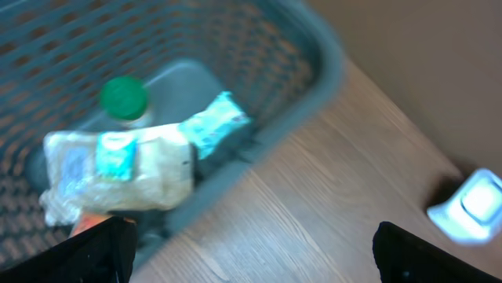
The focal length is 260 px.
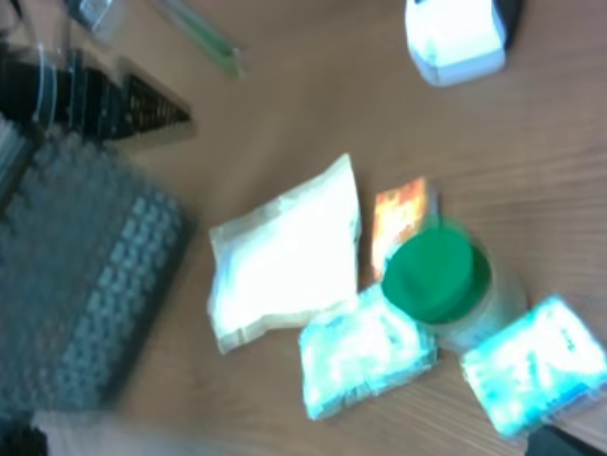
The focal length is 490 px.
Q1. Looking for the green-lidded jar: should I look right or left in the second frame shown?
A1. Right

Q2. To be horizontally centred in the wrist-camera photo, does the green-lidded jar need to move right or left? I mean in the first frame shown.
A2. Right

